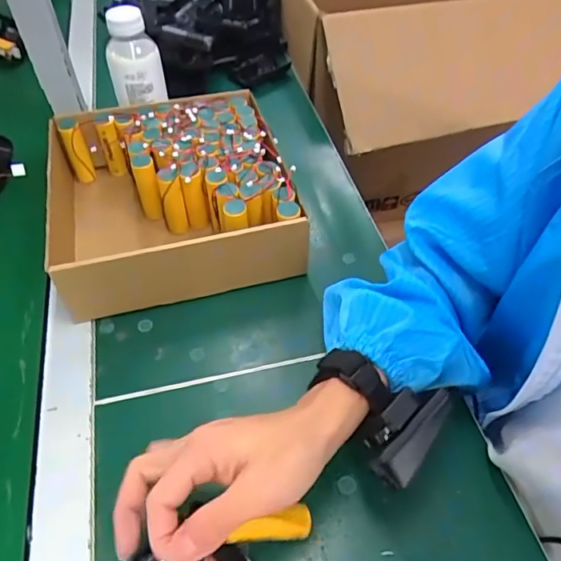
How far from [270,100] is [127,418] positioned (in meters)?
0.515

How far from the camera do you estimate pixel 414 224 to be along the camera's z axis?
15.33 inches

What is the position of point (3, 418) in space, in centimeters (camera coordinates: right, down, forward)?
(-22.2, 11.1, 40.5)

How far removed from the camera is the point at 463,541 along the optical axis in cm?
34.6

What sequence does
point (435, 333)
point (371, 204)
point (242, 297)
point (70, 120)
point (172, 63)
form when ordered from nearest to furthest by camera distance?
point (435, 333)
point (242, 297)
point (70, 120)
point (172, 63)
point (371, 204)

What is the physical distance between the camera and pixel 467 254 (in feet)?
1.224

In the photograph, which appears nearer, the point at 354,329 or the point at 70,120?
the point at 354,329

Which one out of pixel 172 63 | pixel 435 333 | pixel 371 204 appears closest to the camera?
pixel 435 333

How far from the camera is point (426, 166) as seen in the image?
0.870m

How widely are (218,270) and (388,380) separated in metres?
0.188

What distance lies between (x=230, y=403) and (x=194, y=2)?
658 millimetres

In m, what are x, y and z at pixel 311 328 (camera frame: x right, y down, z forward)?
(0.028, 0.044, 0.459)

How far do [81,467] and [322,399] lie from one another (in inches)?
7.80

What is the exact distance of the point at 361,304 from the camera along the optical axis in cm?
36.7

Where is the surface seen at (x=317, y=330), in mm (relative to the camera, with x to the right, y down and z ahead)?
(33, 46, 457)

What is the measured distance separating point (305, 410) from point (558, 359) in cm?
14.7

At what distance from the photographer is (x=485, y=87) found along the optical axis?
0.685 m

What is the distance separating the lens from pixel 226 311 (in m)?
0.481

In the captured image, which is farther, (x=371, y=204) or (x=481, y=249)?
(x=371, y=204)

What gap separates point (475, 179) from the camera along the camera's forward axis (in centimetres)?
36.1

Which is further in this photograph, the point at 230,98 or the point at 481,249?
the point at 230,98

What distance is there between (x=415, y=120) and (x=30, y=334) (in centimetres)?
52.5

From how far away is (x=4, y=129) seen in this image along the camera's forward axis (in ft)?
2.710
